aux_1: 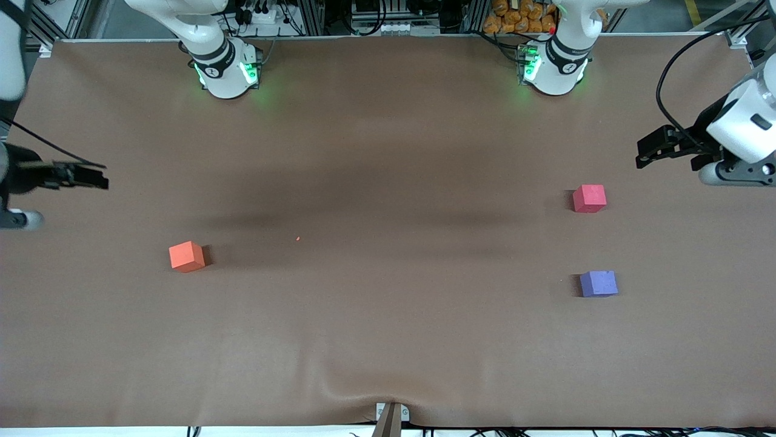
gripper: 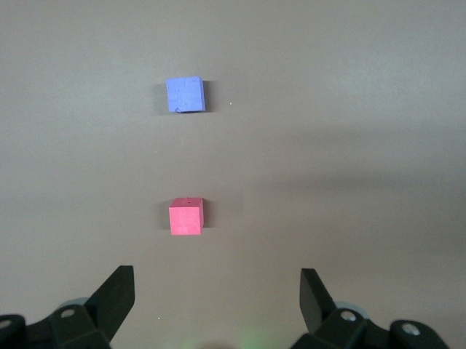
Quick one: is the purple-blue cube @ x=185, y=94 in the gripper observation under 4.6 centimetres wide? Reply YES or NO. NO
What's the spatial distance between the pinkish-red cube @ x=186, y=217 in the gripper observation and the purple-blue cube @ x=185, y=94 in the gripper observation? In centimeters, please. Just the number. 23.5
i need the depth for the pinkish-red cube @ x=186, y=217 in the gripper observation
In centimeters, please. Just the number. 56.0
